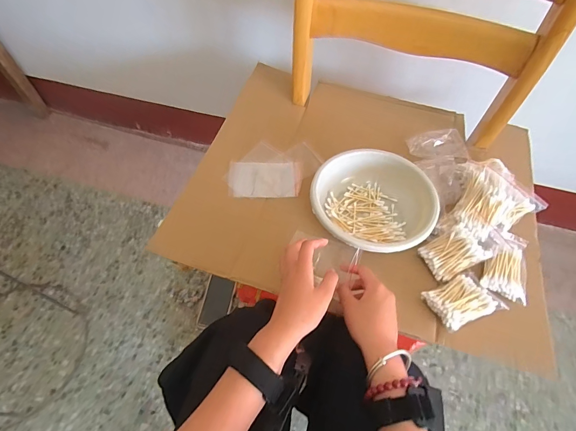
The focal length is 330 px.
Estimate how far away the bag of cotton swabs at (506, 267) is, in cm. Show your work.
Endpoints: (508, 232), (509, 300)
True size ≈ 10.2 cm
Size in pixels = √((509 − 508)² + (300 − 232)²) = 68 px
Distance from the camera = focal length × true size / size in pixels = 330 × 10.2 / 68 = 49.5 cm
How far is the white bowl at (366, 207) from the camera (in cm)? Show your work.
Endpoints: (310, 202), (440, 203)
True size ≈ 20.7 cm
Size in pixels = √((440 − 310)² + (203 − 202)²) = 130 px
Distance from the camera = focal length × true size / size in pixels = 330 × 20.7 / 130 = 52.5 cm
